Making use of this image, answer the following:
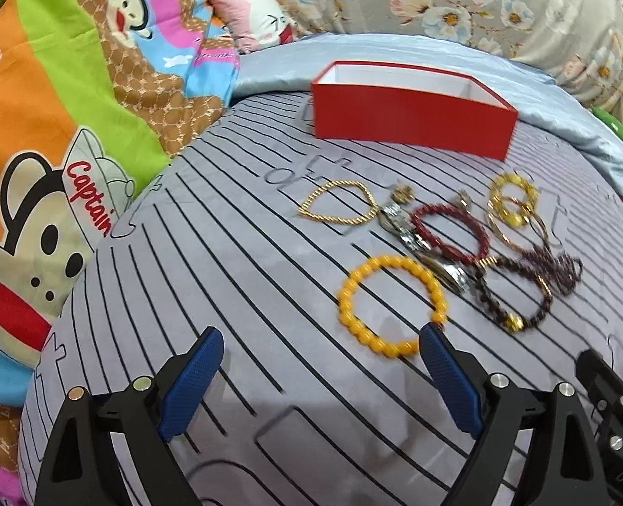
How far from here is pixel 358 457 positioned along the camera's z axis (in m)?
0.09

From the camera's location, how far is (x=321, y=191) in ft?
0.70

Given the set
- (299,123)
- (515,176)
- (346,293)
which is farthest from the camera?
(299,123)

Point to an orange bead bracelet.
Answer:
(391,304)

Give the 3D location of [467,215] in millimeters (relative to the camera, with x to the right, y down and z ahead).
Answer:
(120, -29, 180)

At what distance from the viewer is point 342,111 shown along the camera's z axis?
0.25 m

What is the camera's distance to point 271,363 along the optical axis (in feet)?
0.42

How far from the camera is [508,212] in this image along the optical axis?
179 millimetres

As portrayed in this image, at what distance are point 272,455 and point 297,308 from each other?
0.08 metres

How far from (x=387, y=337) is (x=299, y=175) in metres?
0.16

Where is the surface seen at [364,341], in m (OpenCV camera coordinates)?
(0.027, 0.045, 0.131)

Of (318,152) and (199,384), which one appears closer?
(199,384)

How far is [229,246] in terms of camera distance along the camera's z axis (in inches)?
7.18

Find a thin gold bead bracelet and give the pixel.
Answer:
[338, 206]

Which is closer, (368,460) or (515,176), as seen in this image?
(368,460)

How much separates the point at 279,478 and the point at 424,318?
4.43 inches

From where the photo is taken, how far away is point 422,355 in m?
0.11

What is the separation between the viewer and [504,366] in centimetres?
10.9

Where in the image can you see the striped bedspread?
[240,282]

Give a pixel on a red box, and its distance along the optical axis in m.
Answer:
[413, 114], 0.232 m

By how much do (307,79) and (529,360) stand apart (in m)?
0.47
